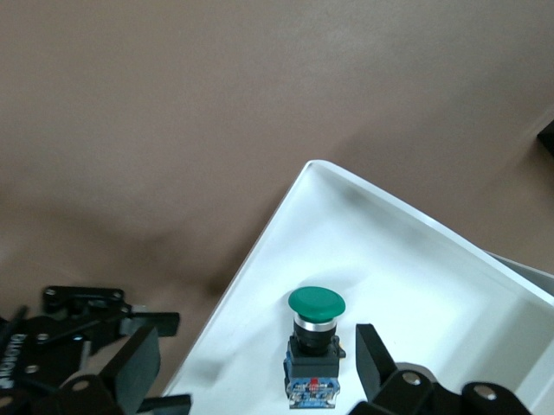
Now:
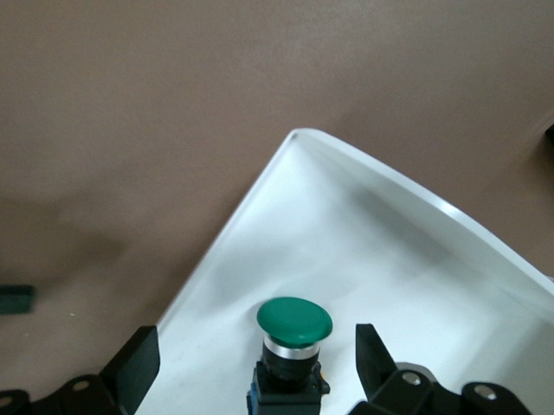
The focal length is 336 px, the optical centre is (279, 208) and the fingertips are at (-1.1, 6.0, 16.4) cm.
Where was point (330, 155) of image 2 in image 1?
[339, 179]
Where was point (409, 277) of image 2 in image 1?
[408, 269]
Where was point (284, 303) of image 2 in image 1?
[308, 291]
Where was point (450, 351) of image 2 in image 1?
[447, 327]
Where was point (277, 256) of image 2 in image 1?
[302, 256]
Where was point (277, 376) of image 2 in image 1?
[305, 344]
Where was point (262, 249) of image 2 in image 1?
[291, 251]
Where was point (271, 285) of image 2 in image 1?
[298, 278]
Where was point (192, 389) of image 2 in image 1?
[244, 358]
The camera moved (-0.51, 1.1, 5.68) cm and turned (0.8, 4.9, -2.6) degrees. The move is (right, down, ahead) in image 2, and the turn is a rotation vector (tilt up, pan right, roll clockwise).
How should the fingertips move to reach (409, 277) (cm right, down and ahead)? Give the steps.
Same point in image 1: (408, 269)
Lens distortion: small
With the camera's turn undone = (408, 269) rotated by (-0.8, -4.9, 2.6) degrees = (373, 277)
Parallax in x = 373 - 409 = -36 px
Pixels from centre = 373 - 279 = 94 px
Depth = (focal length * move right - pixels from centre * move ahead) / parallax = (336 * (-0.51) - 94 * 5.68) / (-36) = (-171.36 - 533.92) / (-36) = -705.28 / (-36) = 19.6 cm
Right of the camera = (x - centre x) * depth / focal length = (409 - 279) * 19.6 / 336 = 7.6 cm
Down from the camera = (y - centre y) * depth / focal length = (277 - 208) * 19.6 / 336 = 4.0 cm
Offset = (right, down, depth) - fingertips = (7.6, 4.0, 19.6) - (-1.1, 6.0, 16.4) = (8.7, -2.0, 3.2) cm
Between the fingers? no
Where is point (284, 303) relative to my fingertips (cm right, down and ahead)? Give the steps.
Same point in image 1: (308, 291)
Lens distortion: small
With the camera's turn undone = (308, 291) rotated by (-0.8, -4.9, 2.6) degrees = (275, 296)
Parallax in x = 275 - 284 = -9 px, too small to triangulate
Depth ~ 17.4 cm
Right of the camera = (x - centre x) * depth / focal length = (284 - 279) * 17.4 / 336 = 0.3 cm
Down from the camera = (y - centre y) * depth / focal length = (303 - 208) * 17.4 / 336 = 4.9 cm
Offset = (right, down, depth) - fingertips = (0.3, 4.9, 17.4) - (-1.1, 6.0, 16.4) = (1.4, -1.1, 1.0) cm
Between the fingers? maybe
